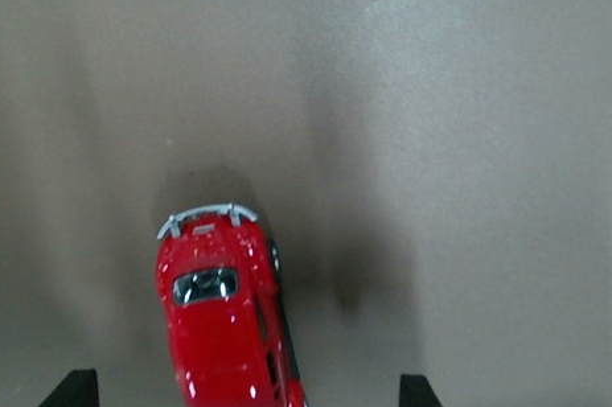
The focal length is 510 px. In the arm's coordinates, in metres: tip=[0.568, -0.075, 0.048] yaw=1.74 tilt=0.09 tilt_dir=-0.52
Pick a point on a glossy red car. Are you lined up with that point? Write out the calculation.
Glossy red car: at (218, 274)
Spot straight below the gripper: (257, 369)
Gap right in the picture ≈ -0.013 m
Gap up in the picture ≈ 0.032 m
Picture right, in the arm's axes = (cos(yaw), sin(yaw)) = (cos(1.74), sin(1.74)) = (-0.168, 0.986)
Picture up, in the arm's axes = (-sin(yaw), cos(yaw)) = (-0.986, -0.168)
Move = gap right × picture right + gap up × picture up = -0.013 × (-0.168, 0.986) + 0.032 × (-0.986, -0.168) = (-0.029, -0.018) m
New position = tip + move = (0.568, -0.075) + (-0.029, -0.018) = (0.539, -0.093) m
Distance to move = √((-0.029)² + (-0.018)²) = 0.034 m
Lined up (within 0.02 m)? 0.034 ≥ 0.02, so no
